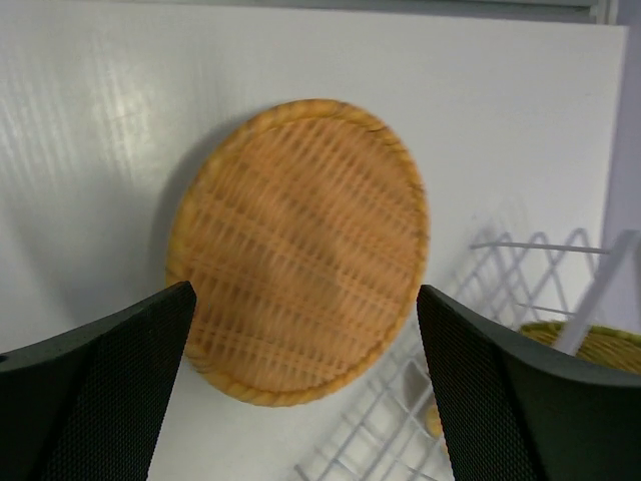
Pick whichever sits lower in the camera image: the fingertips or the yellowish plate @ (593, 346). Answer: the yellowish plate @ (593, 346)
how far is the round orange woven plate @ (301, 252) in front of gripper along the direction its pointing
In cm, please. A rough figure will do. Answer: approximately 6 centimetres
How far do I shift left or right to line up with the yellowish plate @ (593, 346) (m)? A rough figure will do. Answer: 0.21 metres right
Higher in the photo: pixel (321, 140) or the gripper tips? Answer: pixel (321, 140)
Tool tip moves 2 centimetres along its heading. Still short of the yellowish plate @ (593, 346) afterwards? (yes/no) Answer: yes
